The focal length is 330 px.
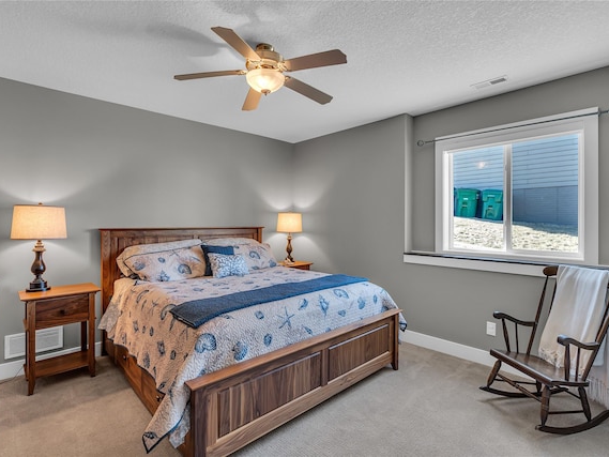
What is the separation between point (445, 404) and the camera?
2.42m

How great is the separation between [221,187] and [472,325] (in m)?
3.32

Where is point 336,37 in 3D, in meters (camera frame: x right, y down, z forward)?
(0.22, -1.27, 2.18)

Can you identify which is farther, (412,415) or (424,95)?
(424,95)

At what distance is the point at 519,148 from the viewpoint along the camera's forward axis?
9.96 feet

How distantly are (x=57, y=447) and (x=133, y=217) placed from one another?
7.18ft

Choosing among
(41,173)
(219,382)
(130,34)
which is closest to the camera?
(219,382)

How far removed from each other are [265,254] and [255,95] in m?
2.00

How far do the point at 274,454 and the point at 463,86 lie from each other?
3227 mm

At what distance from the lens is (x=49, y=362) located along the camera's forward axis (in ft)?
9.48

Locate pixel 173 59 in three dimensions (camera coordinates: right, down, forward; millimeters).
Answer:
(-984, -1278, 2506)

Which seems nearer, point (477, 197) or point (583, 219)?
point (583, 219)

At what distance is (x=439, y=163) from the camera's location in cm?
356

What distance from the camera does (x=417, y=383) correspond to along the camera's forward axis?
2.74 m

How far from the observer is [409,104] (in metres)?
3.39

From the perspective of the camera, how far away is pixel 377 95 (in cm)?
316

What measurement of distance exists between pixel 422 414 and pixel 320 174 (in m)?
3.24

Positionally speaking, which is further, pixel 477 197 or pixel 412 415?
pixel 477 197

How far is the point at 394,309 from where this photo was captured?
299 centimetres

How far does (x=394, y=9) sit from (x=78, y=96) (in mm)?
3036

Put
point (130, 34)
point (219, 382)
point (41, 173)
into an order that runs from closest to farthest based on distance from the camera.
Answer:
point (219, 382)
point (130, 34)
point (41, 173)

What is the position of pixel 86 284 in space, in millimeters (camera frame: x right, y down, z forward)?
(-2082, 532, 3189)

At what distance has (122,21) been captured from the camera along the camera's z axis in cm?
205
